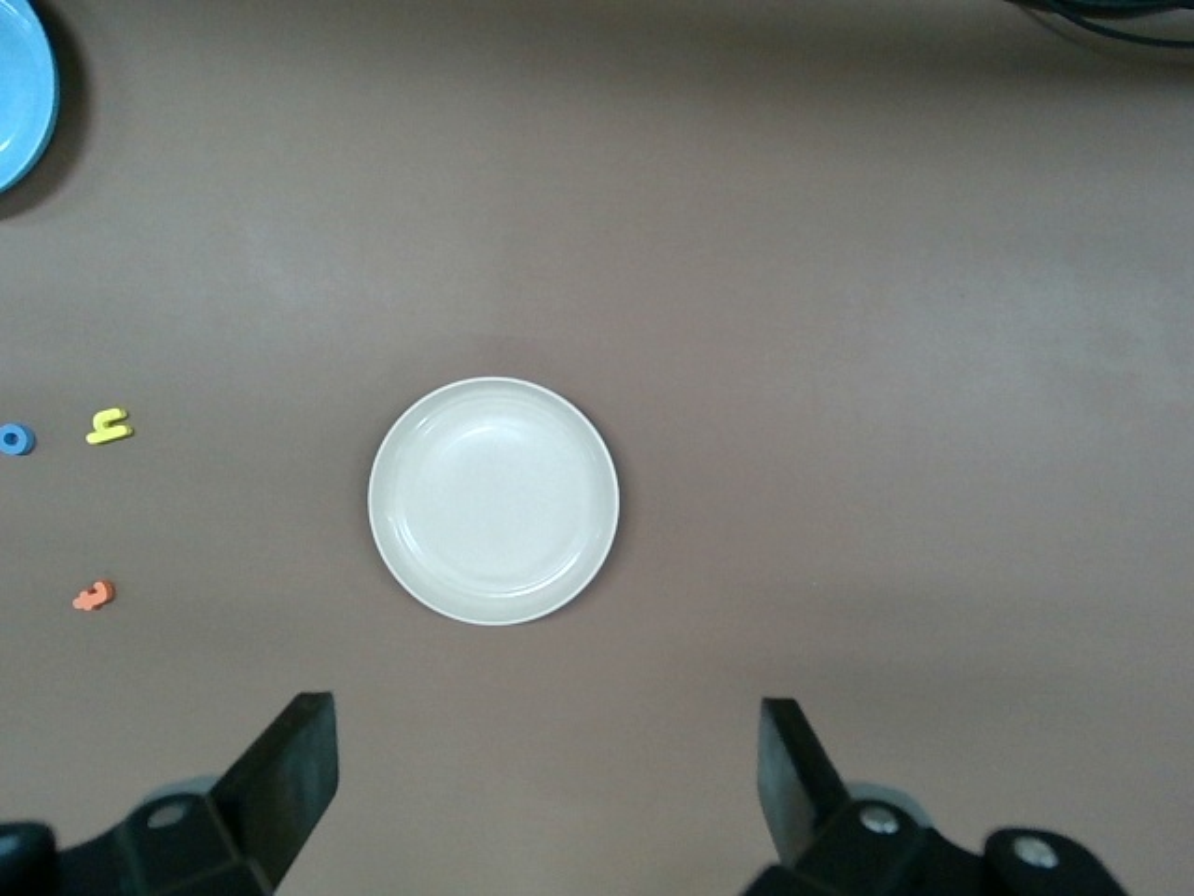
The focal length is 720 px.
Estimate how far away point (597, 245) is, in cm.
58.4
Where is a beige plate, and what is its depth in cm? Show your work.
Location: (495, 497)
Edge pixels: (368, 501), (620, 501)
Span in the image = 620 - 368 = 252 px
Physical span: about 20.1 cm
Depth = focal length * physical span / span in the image = 720 * 20.1 / 252 = 57.4 cm
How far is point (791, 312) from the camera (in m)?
0.589
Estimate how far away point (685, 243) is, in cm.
58.4
